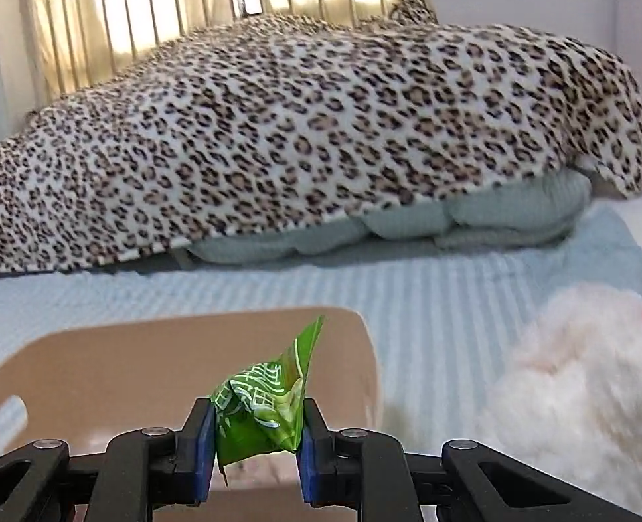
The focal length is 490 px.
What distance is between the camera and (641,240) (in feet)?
1.97

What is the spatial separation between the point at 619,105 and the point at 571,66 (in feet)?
0.33

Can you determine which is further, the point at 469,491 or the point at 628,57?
the point at 628,57

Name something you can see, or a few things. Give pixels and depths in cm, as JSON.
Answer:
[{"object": "green snack packet", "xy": [265, 402], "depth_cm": 11.3}, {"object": "white fluffy plush toy", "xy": [603, 402], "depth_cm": 24.6}]

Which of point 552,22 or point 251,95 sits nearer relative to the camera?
point 251,95

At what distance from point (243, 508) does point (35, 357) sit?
281 mm

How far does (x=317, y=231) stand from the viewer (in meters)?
0.81

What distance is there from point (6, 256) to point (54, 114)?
321 millimetres

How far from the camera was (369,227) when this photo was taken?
0.83 m

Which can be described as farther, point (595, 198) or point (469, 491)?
point (595, 198)

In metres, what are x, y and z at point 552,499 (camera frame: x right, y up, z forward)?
(0.040, -0.039, 0.070)

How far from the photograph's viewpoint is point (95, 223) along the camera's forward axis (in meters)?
0.81

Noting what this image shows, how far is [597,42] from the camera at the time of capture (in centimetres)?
118.5

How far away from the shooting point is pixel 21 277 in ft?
2.87

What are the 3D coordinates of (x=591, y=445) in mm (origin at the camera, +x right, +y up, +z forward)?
(165, -104, 250)

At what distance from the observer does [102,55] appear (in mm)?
1976

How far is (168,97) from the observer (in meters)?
0.78

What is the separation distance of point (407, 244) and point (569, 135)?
334 millimetres
